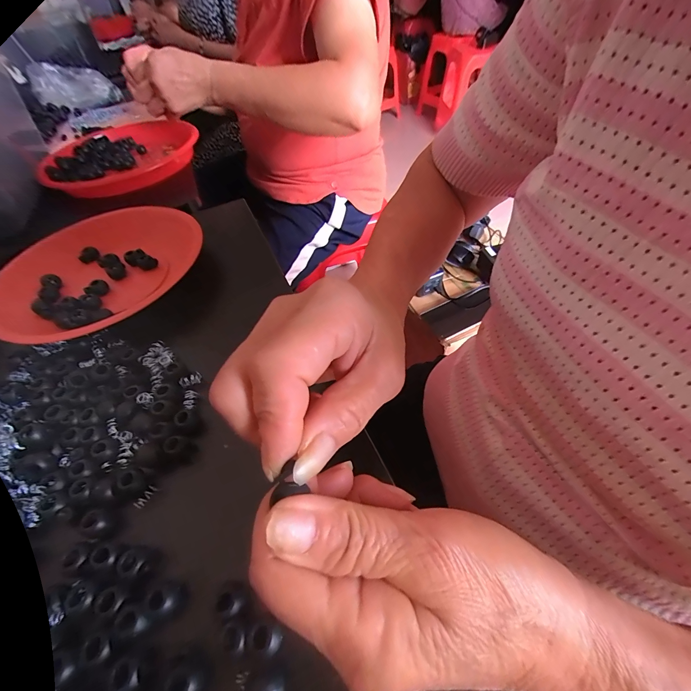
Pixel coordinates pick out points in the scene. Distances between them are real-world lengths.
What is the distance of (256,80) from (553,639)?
67.3cm

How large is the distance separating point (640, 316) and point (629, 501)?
0.383 ft

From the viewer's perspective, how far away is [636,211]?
15.7cm

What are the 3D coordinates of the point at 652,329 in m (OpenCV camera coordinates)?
(0.148, -0.008, 0.156)

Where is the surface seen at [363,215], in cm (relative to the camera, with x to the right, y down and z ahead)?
(4.6, -32.9, 82.2)

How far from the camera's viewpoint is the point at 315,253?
2.523 feet

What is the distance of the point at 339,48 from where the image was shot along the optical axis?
20.67 inches

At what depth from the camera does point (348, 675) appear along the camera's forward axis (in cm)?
9.5

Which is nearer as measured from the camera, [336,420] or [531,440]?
[336,420]

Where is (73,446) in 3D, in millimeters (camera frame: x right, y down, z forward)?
(-178, 66, 211)

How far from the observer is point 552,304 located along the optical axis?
19.0cm

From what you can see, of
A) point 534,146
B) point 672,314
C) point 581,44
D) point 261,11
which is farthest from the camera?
point 261,11

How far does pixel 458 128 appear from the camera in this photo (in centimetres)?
26.8

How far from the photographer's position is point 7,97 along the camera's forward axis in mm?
534

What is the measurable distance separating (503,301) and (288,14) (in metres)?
0.691

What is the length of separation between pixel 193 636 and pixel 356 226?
787 mm

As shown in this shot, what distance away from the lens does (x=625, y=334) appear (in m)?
0.163

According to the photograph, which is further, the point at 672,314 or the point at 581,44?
the point at 581,44

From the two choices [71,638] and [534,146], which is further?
[534,146]

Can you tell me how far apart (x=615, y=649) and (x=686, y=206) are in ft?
0.585

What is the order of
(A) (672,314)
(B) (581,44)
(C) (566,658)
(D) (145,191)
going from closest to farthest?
(C) (566,658)
(A) (672,314)
(B) (581,44)
(D) (145,191)

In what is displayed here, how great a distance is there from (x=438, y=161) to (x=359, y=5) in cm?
43.2

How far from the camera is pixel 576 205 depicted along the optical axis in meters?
0.172
